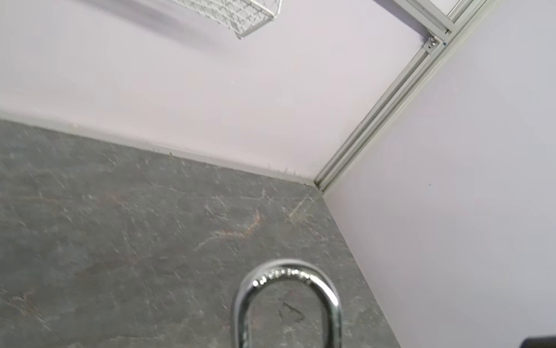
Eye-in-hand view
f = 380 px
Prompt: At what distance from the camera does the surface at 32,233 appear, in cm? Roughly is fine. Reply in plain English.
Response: The surface at 32,233 appears at a camera distance of 43 centimetres.

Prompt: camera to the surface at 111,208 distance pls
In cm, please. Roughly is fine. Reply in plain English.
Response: In this image, the depth of the surface at 111,208 is roughly 51 centimetres.

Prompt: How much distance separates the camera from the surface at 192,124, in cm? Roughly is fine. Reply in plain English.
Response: The surface at 192,124 has a depth from the camera of 69 centimetres.

